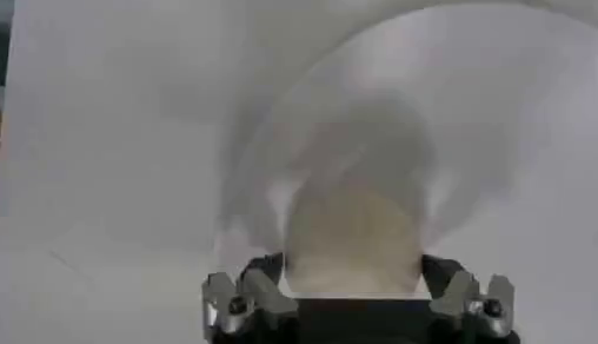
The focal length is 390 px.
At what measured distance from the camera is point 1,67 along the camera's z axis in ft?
2.653

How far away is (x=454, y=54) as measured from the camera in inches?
9.14

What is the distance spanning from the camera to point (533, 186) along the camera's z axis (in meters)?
0.237

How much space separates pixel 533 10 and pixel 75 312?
0.339 meters

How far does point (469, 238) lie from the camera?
0.787 ft

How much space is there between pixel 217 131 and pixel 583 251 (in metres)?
0.249

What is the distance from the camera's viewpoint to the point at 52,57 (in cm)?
25.5

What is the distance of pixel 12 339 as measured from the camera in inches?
10.06

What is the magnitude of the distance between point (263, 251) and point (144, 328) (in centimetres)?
9.3

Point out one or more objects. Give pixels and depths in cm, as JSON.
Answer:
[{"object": "white plate", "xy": [529, 130], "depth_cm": 23.6}]

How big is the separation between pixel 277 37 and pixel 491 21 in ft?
0.435

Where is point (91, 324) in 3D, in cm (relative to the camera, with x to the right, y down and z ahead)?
(-13.0, 9.6, 25.4)

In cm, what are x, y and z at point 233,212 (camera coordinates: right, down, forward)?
(-3.7, 2.4, 23.1)

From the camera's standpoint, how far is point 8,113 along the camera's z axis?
0.256 metres

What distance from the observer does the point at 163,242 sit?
0.252 metres
